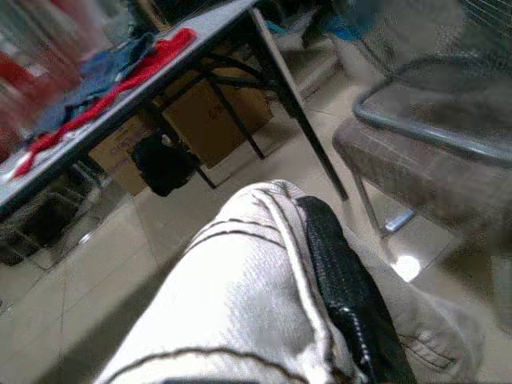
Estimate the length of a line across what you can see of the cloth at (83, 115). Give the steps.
Real size ≈ 51.9 cm
Opposite edges: (16, 169), (191, 29)
Apparent size = √((191 - 16)² + (169 - 29)²) = 224 px
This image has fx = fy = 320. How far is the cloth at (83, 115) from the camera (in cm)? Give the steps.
Depth = focal length · real size / apparent size = 320 · 51.9 / 224 = 74.1 cm
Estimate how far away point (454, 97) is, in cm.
58.0
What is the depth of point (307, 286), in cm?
6.6
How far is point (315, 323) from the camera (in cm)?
6.2
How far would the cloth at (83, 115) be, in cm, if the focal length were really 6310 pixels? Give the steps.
Depth = focal length · real size / apparent size = 6310 · 51.9 / 224 = 1462.0 cm
